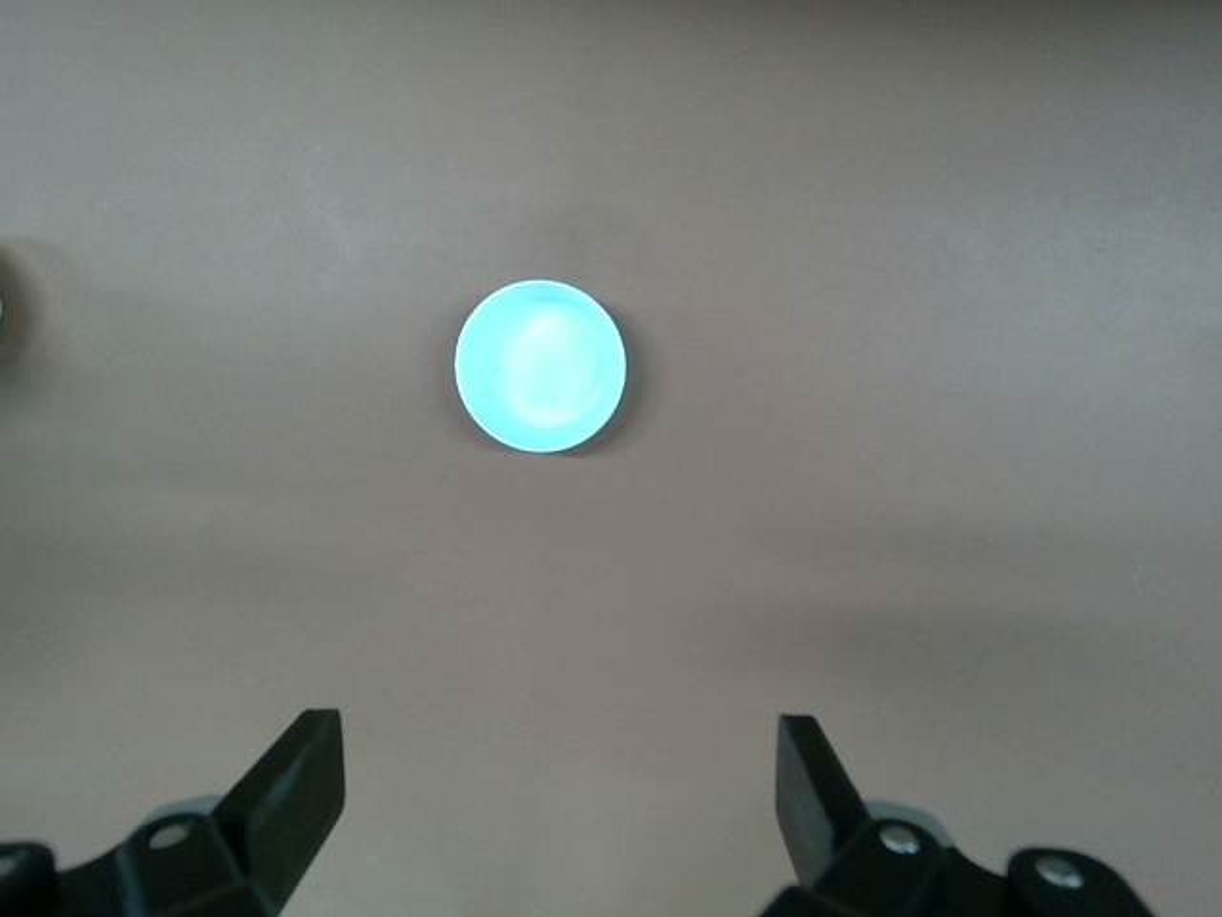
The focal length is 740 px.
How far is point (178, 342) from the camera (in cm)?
57.0
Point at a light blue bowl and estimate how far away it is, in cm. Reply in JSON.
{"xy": [541, 363], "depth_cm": 55.4}
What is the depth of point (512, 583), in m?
0.589
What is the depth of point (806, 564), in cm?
57.5
